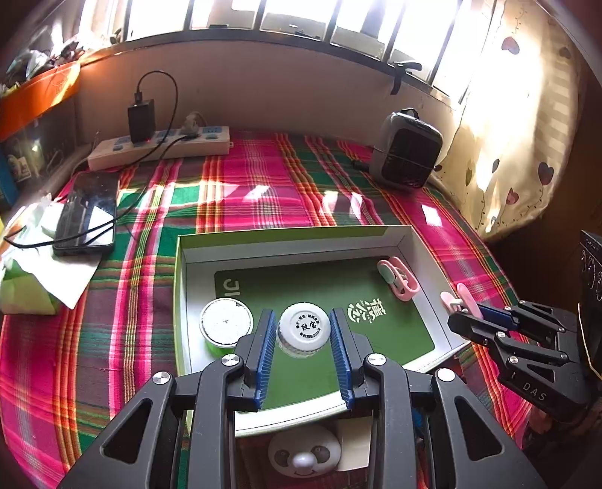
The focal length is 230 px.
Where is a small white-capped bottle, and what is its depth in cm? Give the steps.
Position in the image: (303, 332)
Edges: (299, 357), (309, 302)
Apparent span = sqrt((309 - 299)**2 + (357 - 302)**2) = 56 px
Real span ~ 2.9 cm
Distance = focal length * real span / apparent span = 230 * 2.9 / 56 = 11.9 cm
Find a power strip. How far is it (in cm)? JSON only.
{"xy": [201, 147], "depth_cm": 30.9}
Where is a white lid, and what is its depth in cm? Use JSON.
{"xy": [225, 323], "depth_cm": 13.4}
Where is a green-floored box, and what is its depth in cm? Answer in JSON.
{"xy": [294, 242], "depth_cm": 20.9}
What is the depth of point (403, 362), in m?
0.174
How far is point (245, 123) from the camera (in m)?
0.415
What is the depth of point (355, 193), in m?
0.330
